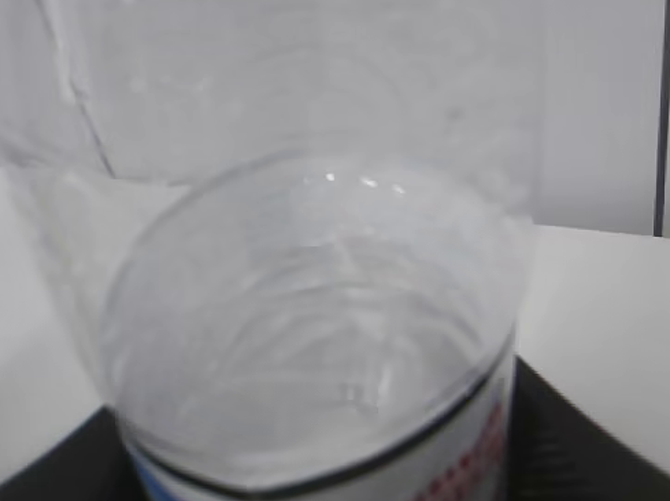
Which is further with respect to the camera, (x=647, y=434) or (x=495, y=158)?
(x=495, y=158)

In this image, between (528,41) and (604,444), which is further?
(528,41)

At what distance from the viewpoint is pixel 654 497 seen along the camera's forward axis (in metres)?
0.071

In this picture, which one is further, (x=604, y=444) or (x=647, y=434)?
(x=647, y=434)

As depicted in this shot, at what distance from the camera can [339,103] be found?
0.336m

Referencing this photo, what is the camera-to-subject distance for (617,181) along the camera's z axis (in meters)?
0.367

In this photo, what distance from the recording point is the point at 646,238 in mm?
331

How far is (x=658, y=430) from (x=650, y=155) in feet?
0.537

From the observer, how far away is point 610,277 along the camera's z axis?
31.5cm

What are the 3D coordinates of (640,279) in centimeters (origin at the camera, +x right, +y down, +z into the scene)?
(14.0, 1.3, 30.9)

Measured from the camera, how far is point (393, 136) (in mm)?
338

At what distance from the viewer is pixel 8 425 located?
0.313 m

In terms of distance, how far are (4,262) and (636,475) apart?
0.442 m

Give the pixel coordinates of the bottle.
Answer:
(306,352)

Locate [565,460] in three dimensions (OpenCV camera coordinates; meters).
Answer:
(0.027, 0.025, 0.081)

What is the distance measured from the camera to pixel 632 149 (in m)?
0.353

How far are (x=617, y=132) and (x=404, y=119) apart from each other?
0.112 m

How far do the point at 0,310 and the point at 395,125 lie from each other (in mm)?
251
